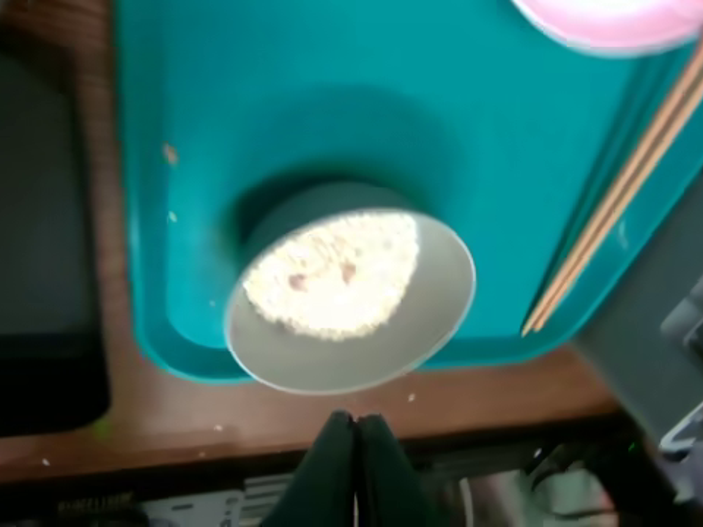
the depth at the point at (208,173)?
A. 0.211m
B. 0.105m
A
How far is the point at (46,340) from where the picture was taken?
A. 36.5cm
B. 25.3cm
B
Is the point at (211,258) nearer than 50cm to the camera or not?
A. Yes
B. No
A
